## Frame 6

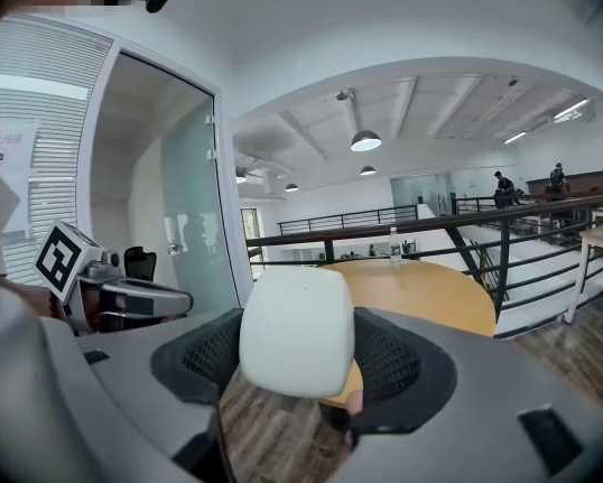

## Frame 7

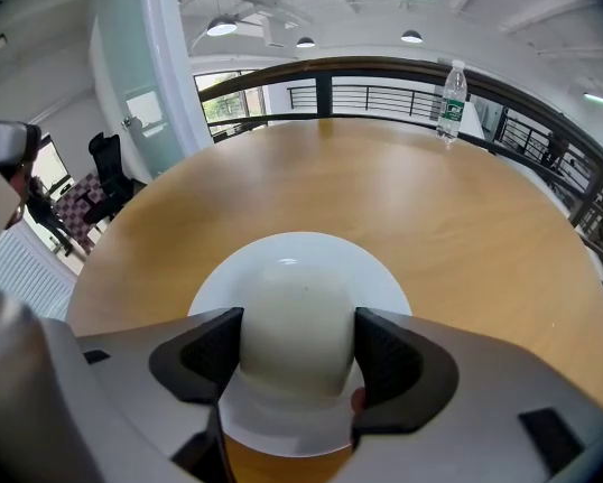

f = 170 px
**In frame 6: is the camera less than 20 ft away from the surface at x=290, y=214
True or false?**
False

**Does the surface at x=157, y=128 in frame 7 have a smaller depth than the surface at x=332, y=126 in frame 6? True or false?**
True

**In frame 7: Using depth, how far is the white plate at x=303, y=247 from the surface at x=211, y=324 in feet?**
Approx. 0.3 ft

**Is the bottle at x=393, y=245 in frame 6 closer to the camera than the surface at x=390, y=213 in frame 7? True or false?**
False

